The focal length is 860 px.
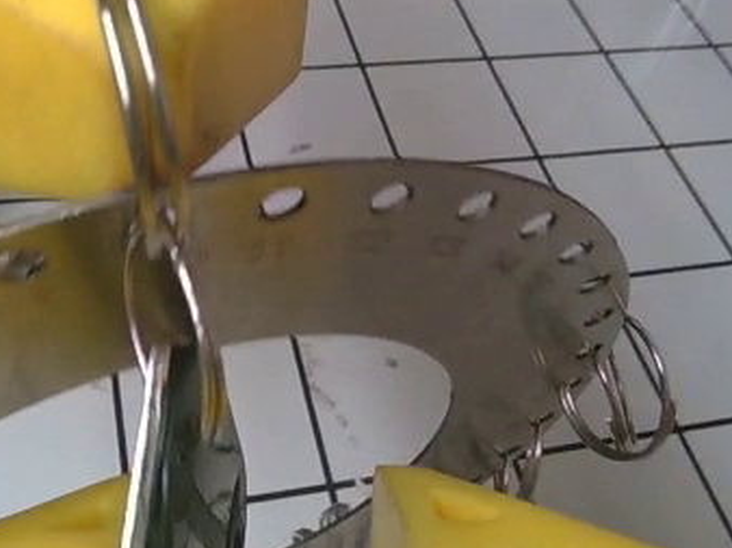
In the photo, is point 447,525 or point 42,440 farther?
point 42,440

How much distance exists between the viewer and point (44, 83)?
61mm

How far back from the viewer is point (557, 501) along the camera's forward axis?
464mm

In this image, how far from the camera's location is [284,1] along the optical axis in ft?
0.254

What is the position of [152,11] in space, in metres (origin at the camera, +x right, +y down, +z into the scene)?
(-0.015, -0.019, 0.060)

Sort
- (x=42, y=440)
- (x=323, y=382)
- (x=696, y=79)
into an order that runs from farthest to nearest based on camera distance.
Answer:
(x=696, y=79)
(x=323, y=382)
(x=42, y=440)

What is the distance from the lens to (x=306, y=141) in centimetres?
56.9

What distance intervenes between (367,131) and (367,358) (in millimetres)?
175

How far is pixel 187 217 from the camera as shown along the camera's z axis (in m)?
0.070

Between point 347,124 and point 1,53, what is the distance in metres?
0.533

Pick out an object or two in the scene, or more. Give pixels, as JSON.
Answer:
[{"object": "keyring", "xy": [622, 397]}, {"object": "keys", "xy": [191, 484]}]

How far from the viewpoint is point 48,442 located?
41.7cm

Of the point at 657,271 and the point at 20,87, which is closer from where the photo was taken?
the point at 20,87

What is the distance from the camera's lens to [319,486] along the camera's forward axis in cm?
43.9

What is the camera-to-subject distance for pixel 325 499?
1.432ft

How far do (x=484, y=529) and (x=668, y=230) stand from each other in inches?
21.53

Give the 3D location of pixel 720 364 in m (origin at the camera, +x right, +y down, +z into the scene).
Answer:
(0.205, 0.052, 0.537)

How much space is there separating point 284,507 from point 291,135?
250 millimetres
